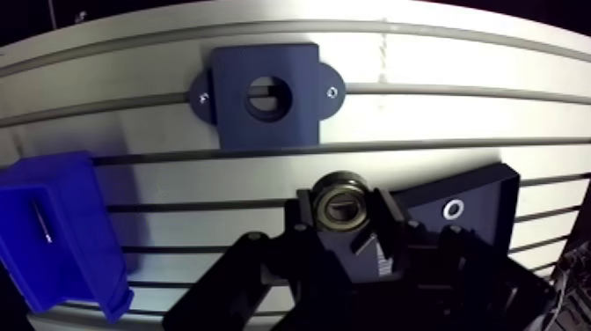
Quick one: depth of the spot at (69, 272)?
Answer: About 31.7 cm
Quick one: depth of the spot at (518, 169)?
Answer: About 29.9 cm
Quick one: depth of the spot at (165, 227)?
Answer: About 30.7 cm
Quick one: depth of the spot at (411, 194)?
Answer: About 29.0 cm
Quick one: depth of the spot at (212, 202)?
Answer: About 30.3 cm
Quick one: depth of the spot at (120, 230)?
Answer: About 30.7 cm
